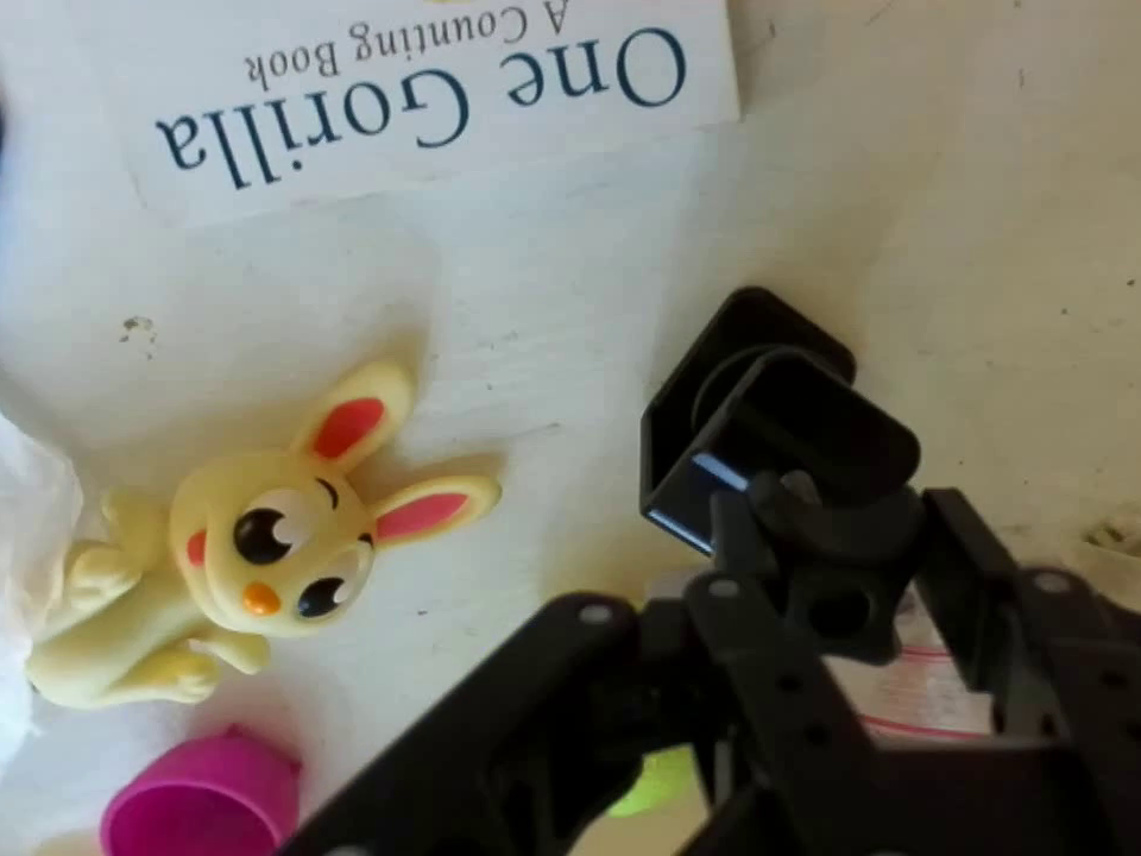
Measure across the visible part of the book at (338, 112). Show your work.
Actual span: about 15.7 cm
Opposite edges: (109, 112), (738, 112)
Apparent span = 738 - 109 = 629 px
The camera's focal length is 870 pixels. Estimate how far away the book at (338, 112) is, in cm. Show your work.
Distance from the camera = focal length * actual span / apparent span = 870 * 15.7 / 629 = 21.7 cm
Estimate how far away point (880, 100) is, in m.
0.234
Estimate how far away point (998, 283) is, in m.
0.254
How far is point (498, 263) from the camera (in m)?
0.246
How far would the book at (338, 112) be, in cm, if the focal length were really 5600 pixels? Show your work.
Distance from the camera = focal length * actual span / apparent span = 5600 * 15.7 / 629 = 139.8 cm
